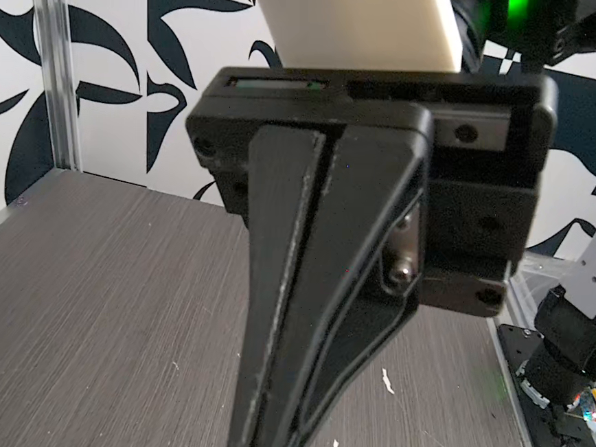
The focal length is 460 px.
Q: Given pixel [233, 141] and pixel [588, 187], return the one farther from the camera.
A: pixel [588, 187]
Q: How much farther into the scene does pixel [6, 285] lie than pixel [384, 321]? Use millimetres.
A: 412 millimeters
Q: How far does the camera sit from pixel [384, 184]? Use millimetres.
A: 109 millimeters
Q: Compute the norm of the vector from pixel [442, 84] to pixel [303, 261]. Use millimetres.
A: 58 millimeters
